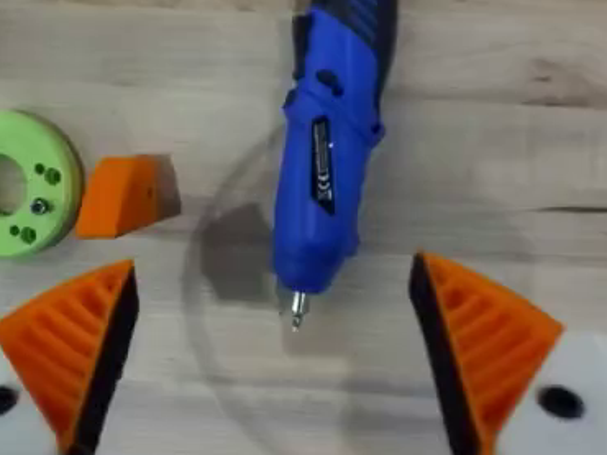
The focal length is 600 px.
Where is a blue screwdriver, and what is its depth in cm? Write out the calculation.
Pixel: (345, 30)
Edge pixels: (287, 137), (372, 146)
Apparent span = √((372 − 287)² + (146 − 137)²) = 85 px
True span ≈ 4.6 cm
Depth = focal length × true span ÷ apparent span = 600 × 4.6 ÷ 85 = 32.5 cm
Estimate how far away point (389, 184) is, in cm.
35.8
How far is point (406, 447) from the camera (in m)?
0.378
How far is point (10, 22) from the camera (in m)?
0.361
